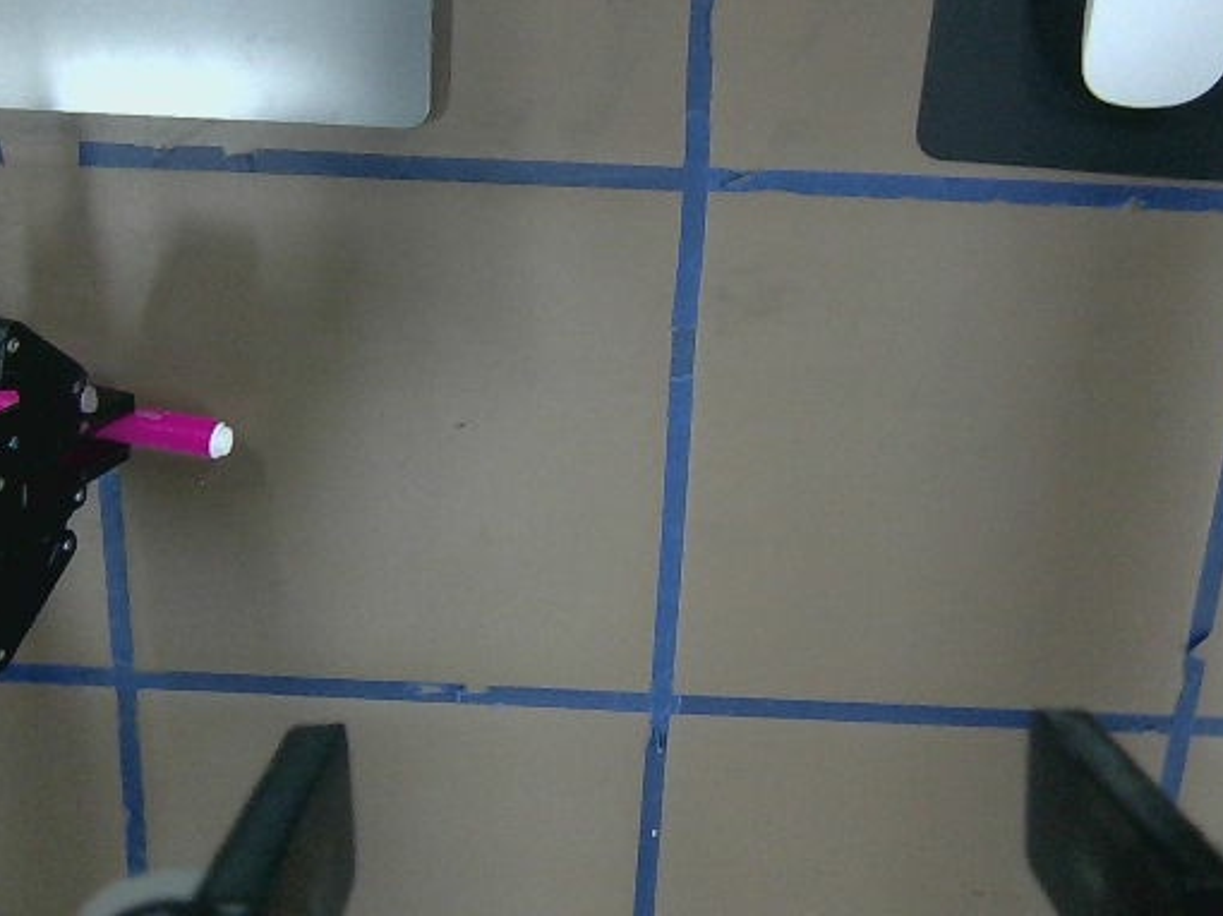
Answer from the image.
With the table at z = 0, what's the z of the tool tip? around 309mm
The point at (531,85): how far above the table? around 0mm
